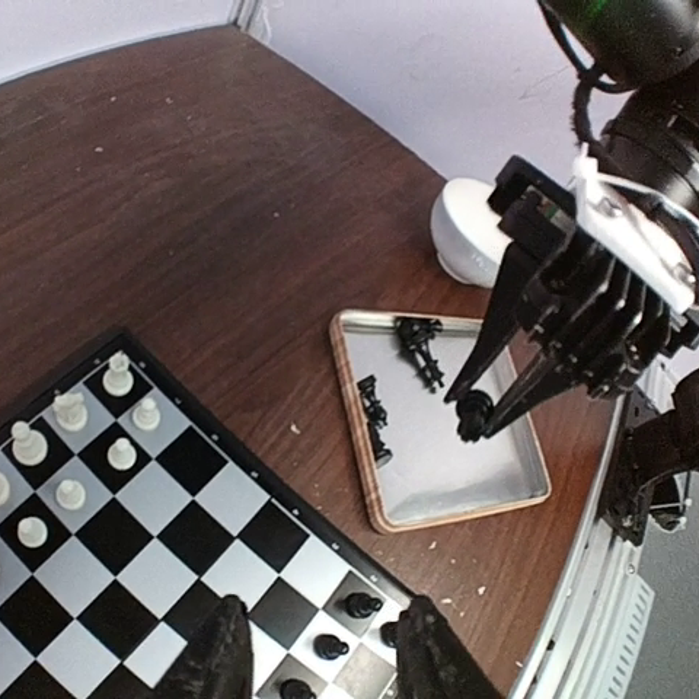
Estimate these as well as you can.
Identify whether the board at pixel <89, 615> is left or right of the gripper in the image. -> Left
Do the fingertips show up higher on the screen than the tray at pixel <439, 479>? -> No
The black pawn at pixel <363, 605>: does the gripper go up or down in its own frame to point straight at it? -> Down
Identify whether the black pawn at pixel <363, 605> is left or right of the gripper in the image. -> Right
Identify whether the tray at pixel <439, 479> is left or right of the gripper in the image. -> Right
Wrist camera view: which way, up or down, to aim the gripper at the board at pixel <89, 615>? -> Down
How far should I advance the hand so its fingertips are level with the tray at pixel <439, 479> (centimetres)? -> ~22 cm
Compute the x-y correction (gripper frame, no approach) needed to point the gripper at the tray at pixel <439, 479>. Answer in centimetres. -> Right 8 cm, then down 13 cm
